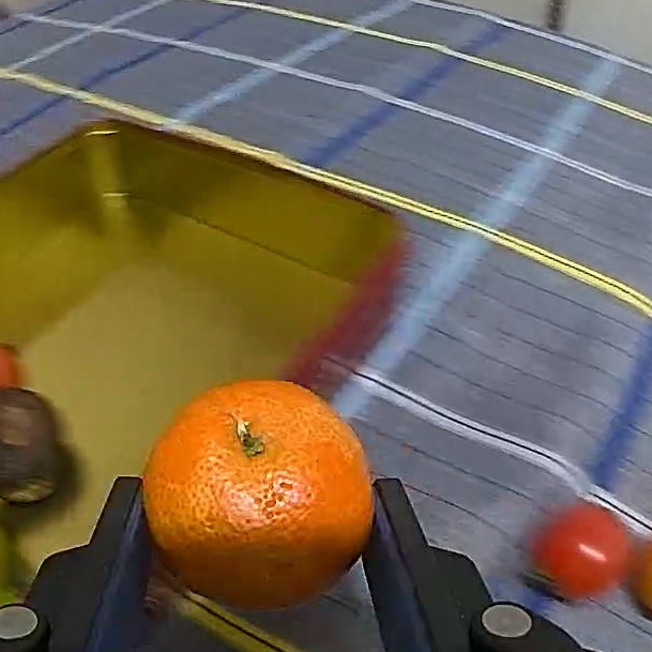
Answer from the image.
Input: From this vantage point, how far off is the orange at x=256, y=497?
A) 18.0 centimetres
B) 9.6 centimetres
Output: B)
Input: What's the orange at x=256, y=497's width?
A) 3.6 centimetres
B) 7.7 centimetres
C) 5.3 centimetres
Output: A)
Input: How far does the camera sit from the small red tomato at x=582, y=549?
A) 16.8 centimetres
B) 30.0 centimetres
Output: A)
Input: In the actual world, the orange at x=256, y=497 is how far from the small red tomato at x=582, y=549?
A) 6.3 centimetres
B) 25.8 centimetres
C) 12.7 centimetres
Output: C)
